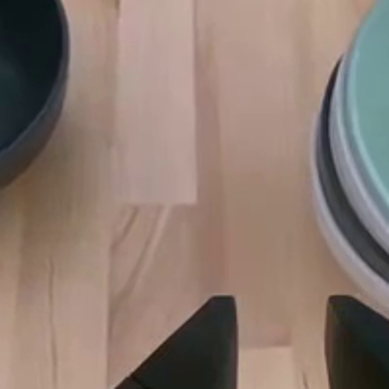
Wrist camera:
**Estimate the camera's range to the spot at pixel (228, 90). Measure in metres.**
0.374 metres or so.

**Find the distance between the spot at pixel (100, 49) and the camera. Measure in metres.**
Maybe 0.384 metres.

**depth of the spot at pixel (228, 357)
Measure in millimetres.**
Approximately 84 millimetres.

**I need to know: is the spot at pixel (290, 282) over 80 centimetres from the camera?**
no

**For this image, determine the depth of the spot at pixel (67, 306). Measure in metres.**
Looks like 0.320 metres.

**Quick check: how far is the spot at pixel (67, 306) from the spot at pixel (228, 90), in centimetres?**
~15.3 centimetres

